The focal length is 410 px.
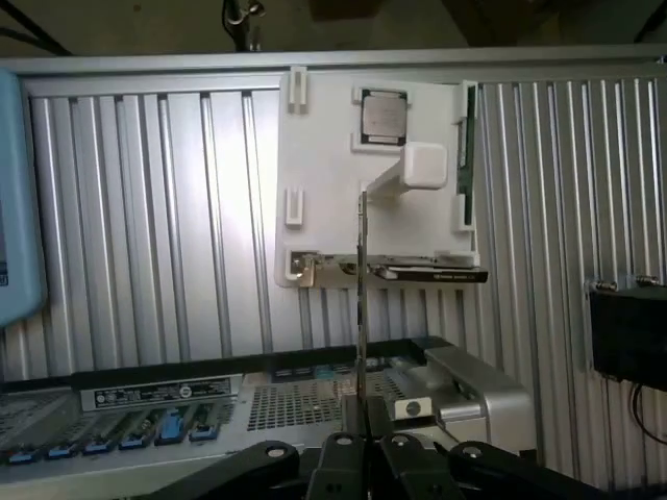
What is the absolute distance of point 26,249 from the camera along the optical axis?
1.113ft

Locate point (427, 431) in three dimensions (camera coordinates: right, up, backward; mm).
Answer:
(60, -113, -259)

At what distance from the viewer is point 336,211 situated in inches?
15.71

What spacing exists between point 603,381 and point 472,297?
0.178 meters

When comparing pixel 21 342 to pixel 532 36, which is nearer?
pixel 21 342

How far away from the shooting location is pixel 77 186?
1.247 ft

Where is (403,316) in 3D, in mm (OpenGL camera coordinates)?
(72, -62, -416)

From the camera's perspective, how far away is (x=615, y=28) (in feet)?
3.705

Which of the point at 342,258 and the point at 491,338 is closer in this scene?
the point at 342,258

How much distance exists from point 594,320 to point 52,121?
0.569 meters

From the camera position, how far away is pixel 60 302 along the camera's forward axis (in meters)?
0.376

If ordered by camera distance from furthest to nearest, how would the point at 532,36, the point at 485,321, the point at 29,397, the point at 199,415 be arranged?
1. the point at 532,36
2. the point at 485,321
3. the point at 29,397
4. the point at 199,415

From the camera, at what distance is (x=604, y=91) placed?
447mm

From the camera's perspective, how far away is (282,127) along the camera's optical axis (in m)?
0.394

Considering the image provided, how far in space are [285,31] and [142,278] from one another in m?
1.116

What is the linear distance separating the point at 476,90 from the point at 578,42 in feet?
3.948

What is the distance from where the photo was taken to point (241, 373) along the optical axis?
1.253 ft

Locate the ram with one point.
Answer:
(362, 302)
